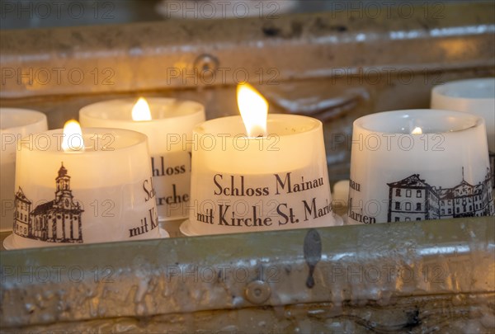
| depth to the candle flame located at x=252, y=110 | 55.1cm |
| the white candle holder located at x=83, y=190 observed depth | 50.9cm |
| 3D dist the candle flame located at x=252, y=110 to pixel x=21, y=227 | 10.6cm |
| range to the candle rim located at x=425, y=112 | 56.6cm |
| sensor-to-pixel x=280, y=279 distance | 48.2cm |
